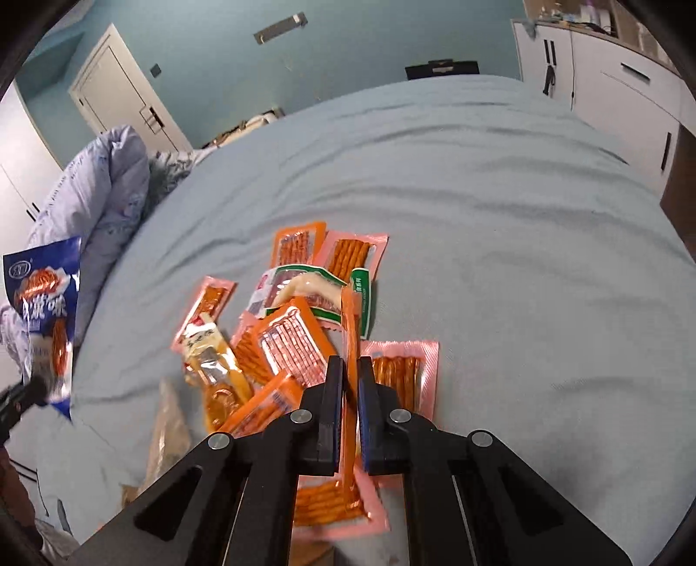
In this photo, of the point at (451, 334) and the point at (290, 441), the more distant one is the point at (451, 334).
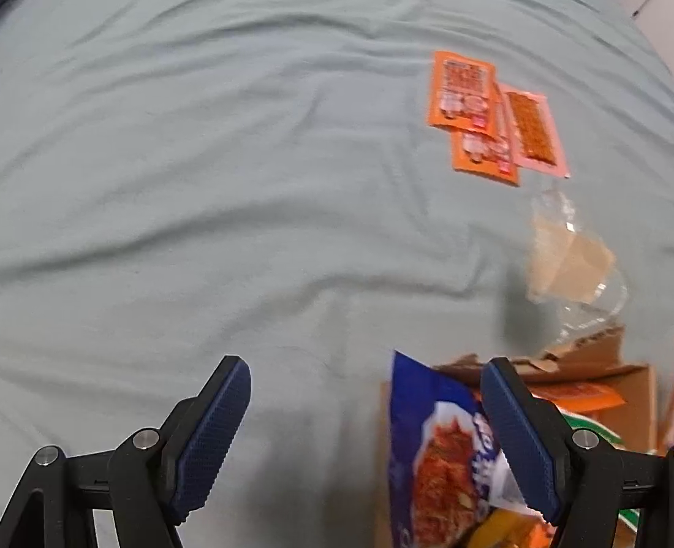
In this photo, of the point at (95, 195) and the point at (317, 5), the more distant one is the point at (317, 5).
